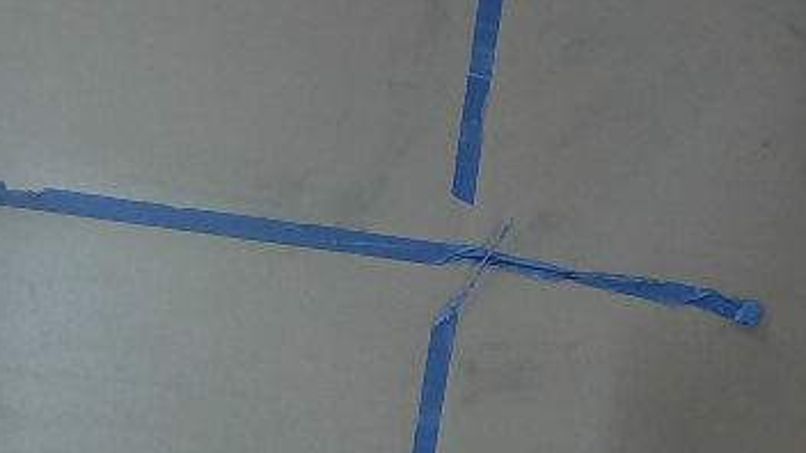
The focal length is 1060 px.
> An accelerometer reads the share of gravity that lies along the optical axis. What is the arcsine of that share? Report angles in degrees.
83 degrees
